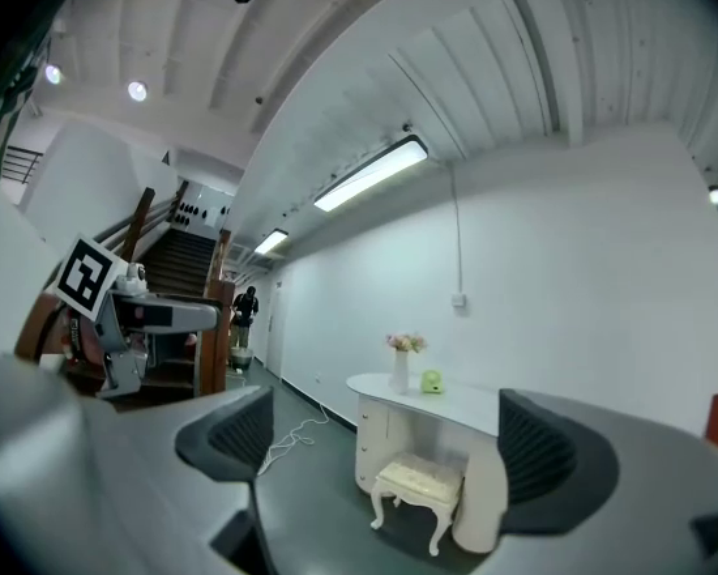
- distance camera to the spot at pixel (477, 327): 1.14 metres
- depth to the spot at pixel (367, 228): 2.22 metres
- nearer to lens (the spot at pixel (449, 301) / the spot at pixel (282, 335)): the spot at pixel (449, 301)
